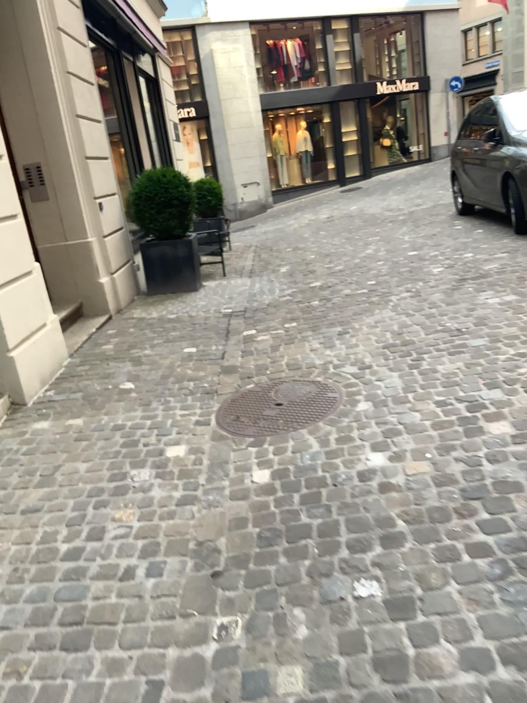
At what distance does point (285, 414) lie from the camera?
10.2 ft

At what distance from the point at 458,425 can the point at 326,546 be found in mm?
910

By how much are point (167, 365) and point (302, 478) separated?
6.13ft

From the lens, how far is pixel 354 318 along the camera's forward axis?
438 centimetres

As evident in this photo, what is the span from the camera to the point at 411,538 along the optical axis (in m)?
1.99

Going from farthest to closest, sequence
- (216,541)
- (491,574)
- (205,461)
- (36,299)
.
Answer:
(36,299) > (205,461) > (216,541) > (491,574)

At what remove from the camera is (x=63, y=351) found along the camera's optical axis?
14.0ft

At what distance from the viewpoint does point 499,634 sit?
1565 mm

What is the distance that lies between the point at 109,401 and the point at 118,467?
0.87m

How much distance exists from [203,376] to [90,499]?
4.66ft

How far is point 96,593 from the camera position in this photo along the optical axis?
6.57ft

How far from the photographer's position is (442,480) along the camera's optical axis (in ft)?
7.38

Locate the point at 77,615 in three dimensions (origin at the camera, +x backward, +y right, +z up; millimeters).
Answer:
(-1915, -601, -879)

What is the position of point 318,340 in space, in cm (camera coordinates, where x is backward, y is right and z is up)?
(-409, 39, 2)

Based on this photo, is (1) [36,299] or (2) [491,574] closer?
(2) [491,574]

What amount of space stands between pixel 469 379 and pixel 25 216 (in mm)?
2931

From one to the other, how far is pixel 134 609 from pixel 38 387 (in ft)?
7.06

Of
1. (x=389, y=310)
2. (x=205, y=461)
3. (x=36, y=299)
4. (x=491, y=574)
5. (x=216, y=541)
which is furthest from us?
(x=389, y=310)

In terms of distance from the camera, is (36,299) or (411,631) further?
(36,299)

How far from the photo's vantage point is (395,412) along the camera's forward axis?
2852mm

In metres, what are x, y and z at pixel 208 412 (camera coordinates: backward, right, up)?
(-3.31, -0.30, -0.38)

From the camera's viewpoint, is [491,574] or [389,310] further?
[389,310]

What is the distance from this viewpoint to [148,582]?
79.8 inches
